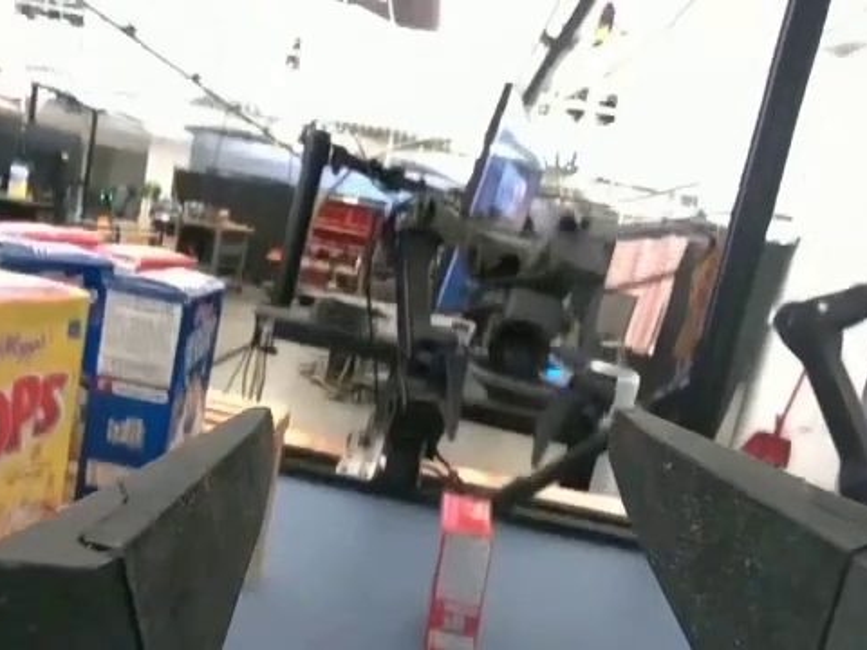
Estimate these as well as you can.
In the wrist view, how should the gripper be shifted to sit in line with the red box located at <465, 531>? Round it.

Right by 5 centimeters; down by 25 centimeters

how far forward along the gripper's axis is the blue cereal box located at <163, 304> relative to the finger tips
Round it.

17 centimeters

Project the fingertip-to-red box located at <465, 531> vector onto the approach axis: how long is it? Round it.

28 centimeters

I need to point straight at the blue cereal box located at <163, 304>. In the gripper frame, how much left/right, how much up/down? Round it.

Left by 12 centimeters; down by 3 centimeters

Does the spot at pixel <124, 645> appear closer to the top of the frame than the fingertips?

No

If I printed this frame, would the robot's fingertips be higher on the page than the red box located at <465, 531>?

Yes

